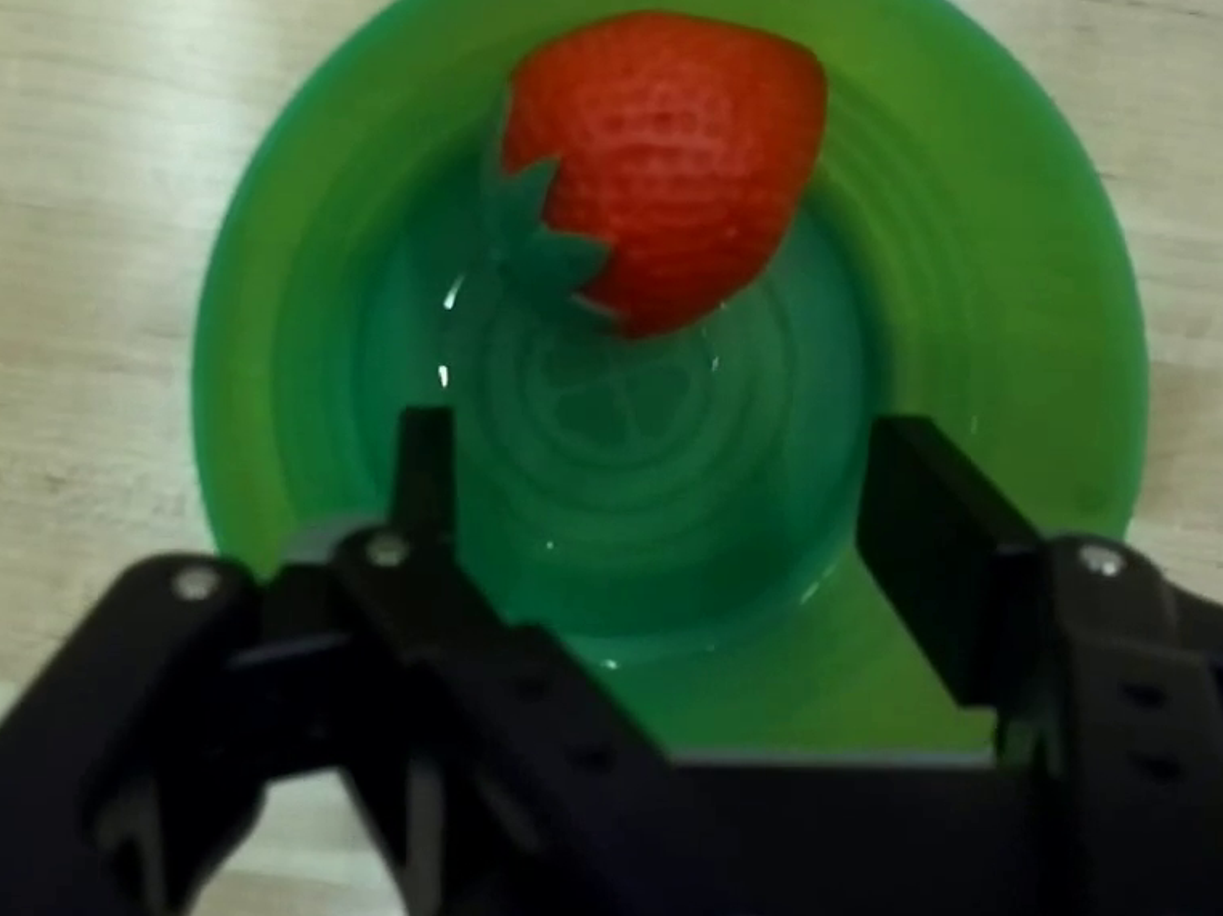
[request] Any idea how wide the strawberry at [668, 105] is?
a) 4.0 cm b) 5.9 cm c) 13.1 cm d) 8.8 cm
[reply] a
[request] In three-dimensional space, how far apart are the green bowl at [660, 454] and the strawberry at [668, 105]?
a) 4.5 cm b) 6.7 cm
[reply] b
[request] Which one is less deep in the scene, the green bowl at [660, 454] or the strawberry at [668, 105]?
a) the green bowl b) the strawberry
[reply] b
